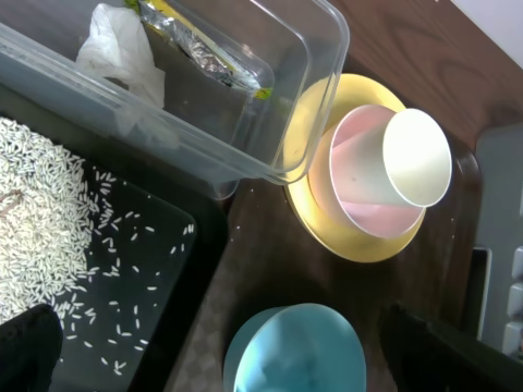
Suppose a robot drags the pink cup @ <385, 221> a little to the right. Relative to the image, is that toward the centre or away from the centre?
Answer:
away from the centre
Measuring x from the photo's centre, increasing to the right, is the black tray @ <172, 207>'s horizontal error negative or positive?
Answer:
negative
